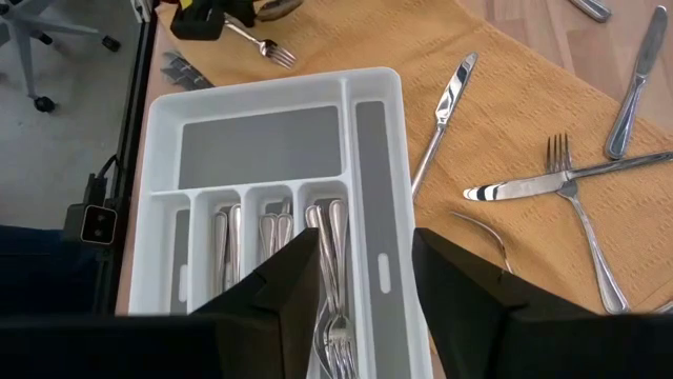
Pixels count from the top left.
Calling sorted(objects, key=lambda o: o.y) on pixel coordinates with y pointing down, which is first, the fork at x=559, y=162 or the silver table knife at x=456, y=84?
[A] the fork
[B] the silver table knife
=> [B] the silver table knife
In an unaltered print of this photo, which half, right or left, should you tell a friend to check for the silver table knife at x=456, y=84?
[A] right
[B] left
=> [A] right
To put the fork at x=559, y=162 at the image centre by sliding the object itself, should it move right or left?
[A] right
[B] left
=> [B] left
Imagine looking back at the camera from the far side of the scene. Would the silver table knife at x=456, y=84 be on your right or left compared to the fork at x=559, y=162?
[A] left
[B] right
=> [B] right
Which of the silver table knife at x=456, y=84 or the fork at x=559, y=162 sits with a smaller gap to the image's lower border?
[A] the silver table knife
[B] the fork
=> [B] the fork
